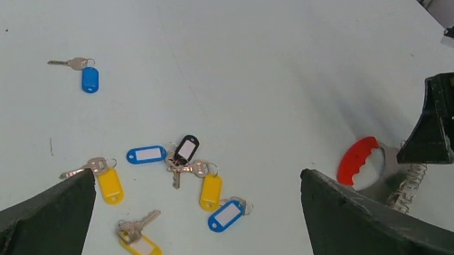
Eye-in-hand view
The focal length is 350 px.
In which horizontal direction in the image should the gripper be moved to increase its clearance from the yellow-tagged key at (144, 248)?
right
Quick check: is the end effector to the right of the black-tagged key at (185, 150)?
Yes
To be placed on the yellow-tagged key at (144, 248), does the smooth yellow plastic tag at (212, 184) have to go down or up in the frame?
down
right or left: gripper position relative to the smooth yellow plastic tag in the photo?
left
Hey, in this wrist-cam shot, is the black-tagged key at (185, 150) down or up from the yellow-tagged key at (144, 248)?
up
